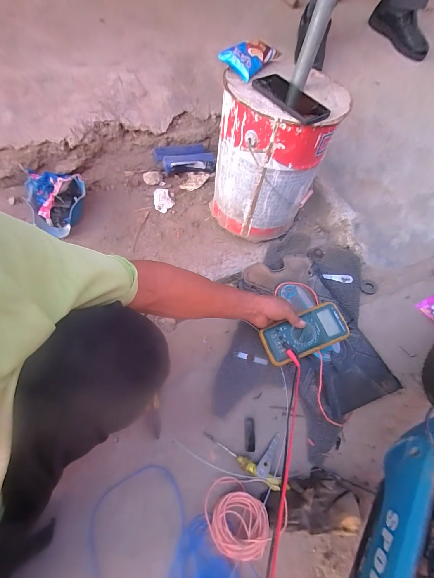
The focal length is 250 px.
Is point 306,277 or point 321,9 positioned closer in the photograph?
point 321,9

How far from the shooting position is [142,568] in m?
0.42

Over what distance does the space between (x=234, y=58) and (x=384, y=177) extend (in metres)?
0.63

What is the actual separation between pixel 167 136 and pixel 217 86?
257mm

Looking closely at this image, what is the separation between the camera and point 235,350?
62.6cm

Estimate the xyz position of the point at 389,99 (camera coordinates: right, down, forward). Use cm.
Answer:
(64.8, -69.9, 103.9)

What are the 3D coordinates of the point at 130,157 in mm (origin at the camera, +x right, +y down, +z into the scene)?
(-327, -487, 1021)

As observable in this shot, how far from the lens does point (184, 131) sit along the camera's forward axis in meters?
1.05

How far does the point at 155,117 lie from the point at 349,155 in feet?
2.33

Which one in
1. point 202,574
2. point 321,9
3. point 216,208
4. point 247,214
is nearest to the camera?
point 202,574

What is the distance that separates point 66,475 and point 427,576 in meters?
0.60

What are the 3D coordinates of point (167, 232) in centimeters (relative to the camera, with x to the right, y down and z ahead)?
(-16.2, -17.4, 85.6)

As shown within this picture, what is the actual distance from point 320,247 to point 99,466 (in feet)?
2.80

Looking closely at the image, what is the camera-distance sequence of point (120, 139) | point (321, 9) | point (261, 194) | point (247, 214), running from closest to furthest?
point (321, 9) < point (261, 194) < point (247, 214) < point (120, 139)

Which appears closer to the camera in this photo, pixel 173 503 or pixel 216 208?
pixel 173 503

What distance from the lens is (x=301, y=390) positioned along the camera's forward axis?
550 millimetres

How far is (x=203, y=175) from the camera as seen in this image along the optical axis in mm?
1003

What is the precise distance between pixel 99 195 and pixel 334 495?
110.8cm

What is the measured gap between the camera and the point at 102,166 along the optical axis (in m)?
1.00

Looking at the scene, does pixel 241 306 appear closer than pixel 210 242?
Yes

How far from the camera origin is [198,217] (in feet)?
3.00

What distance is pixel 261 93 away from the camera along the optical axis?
1.893 ft

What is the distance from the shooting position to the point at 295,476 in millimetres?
492
